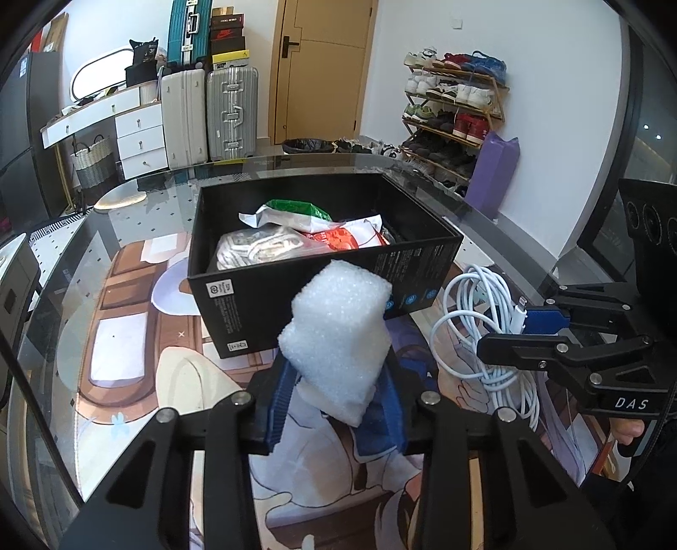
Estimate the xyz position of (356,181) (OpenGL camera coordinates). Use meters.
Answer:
(0.018, 0.096, -0.236)

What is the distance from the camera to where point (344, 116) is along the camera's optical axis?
7.260ft

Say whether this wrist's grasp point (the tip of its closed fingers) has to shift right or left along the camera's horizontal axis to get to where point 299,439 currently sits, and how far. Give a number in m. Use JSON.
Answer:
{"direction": "left", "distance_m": 0.021}

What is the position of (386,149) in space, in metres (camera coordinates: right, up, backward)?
(0.398, 1.067, -1.885)

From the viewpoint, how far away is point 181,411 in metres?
0.12

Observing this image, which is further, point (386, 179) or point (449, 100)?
point (449, 100)

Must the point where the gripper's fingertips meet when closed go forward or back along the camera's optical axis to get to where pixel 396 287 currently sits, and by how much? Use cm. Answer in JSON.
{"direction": "forward", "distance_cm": 4.6}

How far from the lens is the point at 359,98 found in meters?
2.13

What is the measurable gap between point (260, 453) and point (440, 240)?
0.508 ft

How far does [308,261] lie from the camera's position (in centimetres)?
13.0

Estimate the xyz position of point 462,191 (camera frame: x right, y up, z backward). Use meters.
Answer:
(0.768, 0.548, -1.397)

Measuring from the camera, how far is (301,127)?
2.11m

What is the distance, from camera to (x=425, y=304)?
21.1 centimetres

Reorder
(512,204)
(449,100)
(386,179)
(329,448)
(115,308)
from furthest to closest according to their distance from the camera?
(512,204), (449,100), (386,179), (115,308), (329,448)

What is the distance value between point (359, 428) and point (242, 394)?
89 mm

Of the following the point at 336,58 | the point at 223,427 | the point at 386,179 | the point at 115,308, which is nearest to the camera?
the point at 223,427

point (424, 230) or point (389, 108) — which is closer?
point (424, 230)

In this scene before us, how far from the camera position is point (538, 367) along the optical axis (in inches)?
3.89

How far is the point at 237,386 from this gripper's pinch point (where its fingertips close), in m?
0.07

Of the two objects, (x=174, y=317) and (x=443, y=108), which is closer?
(x=174, y=317)

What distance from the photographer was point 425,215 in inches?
7.79

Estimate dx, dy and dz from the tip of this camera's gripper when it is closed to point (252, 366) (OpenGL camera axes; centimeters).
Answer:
(-5.6, -2.1, -2.8)

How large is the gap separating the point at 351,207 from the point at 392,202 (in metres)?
0.04

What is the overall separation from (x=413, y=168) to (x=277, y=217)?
1.549ft

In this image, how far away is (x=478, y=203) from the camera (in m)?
1.27

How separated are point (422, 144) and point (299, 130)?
1.20 m

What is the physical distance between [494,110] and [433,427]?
1670 millimetres
